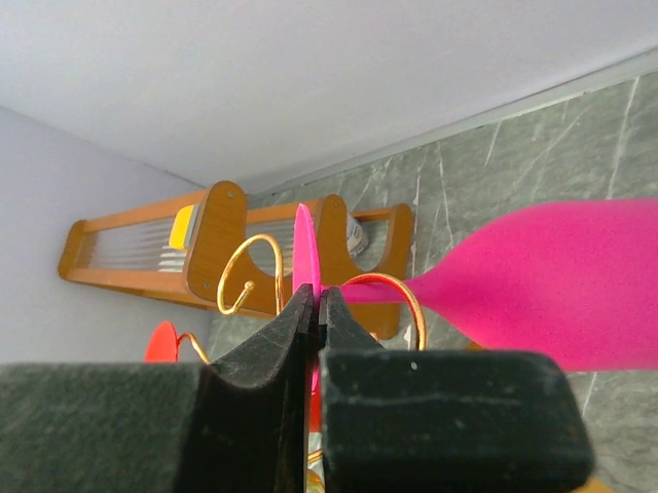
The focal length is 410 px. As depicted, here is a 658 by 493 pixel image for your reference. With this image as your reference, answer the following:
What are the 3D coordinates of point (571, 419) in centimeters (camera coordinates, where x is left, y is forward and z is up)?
(-1.8, 3.1, -1.4)

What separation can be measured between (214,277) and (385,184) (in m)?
0.37

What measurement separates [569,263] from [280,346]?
4.92 inches

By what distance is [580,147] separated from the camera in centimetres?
45.6

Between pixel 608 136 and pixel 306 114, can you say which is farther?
pixel 306 114

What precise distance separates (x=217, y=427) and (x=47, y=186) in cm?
83.9

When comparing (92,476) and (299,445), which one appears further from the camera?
(299,445)

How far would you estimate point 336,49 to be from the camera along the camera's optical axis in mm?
497

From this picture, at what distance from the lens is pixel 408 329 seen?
0.54 meters

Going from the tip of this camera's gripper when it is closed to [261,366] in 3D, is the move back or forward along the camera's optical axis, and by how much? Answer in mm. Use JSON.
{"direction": "back", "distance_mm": 75}

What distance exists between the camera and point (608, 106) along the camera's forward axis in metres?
0.45

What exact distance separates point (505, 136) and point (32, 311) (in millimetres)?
781

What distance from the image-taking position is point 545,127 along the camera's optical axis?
492mm

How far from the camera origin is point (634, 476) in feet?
1.12

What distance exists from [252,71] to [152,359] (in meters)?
0.41

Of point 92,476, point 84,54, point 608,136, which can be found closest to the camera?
point 92,476

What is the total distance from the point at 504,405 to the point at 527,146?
53.7 cm

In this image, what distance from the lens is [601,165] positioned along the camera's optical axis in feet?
1.43

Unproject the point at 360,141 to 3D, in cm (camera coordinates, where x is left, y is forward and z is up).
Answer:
(-4.0, 68.3, 17.3)

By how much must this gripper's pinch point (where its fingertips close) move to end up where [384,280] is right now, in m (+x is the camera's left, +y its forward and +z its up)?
(-0.024, 0.026, 0.001)

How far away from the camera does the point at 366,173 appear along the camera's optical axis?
0.69 m

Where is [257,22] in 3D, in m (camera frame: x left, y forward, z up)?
(0.092, 0.468, 0.259)

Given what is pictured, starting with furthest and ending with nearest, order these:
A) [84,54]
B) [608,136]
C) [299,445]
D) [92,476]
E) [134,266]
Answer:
[84,54]
[134,266]
[608,136]
[299,445]
[92,476]

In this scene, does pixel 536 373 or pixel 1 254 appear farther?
pixel 1 254

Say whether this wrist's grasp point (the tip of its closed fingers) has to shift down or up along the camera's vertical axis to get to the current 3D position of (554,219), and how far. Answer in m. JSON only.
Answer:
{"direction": "up", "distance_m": 0.027}

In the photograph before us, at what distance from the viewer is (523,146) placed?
0.50 metres

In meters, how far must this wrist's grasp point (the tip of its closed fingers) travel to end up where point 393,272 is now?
0.41
